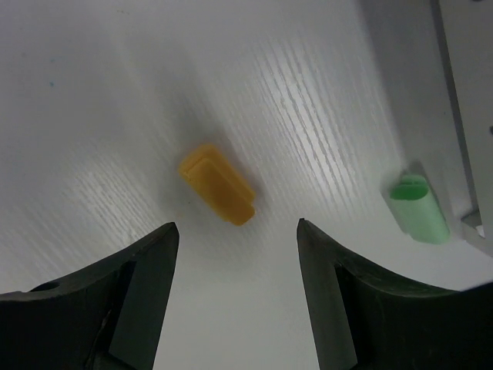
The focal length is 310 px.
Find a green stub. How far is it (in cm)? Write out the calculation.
Position in the image: (414, 204)
Opposite edges: (402, 178), (432, 243)
Apparent span = √((432 − 402)² + (243 − 178)²) = 72 px
Actual span ≈ 4.4 cm
Distance from the camera = focal length × actual span / apparent span = 310 × 4.4 / 72 = 18.9 cm
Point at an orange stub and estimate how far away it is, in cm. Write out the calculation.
Position in the image: (206, 169)
Opposite edges: (191, 153), (250, 218)
Apparent span = √((250 − 191)² + (218 − 153)²) = 88 px
Actual span ≈ 4.6 cm
Distance from the camera = focal length × actual span / apparent span = 310 × 4.6 / 88 = 16.2 cm
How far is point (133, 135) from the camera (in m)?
0.157
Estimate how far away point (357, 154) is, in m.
0.178
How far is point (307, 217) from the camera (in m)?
0.188
